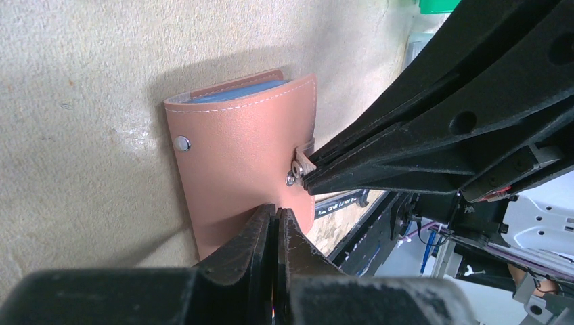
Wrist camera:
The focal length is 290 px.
Q1. What's the remaining forward stroke to the wallet? (in centimeters)
A1. 1.0

Q2. Checking alignment with the wallet: does the arm go left or right?
A2. left

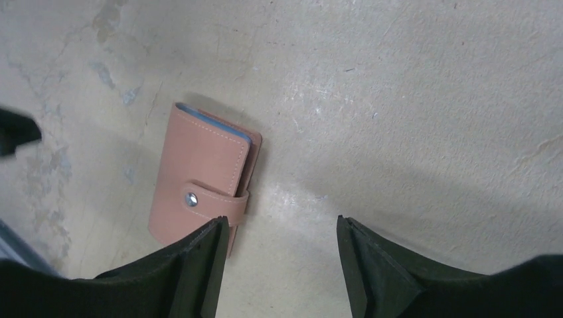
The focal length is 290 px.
Q3. What's the remaining forward stroke to the blue credit card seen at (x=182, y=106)? (in centimeters)
A3. 9.3

Q4. Checking alignment with the card holder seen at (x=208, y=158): does the arm go left or right?
A4. left

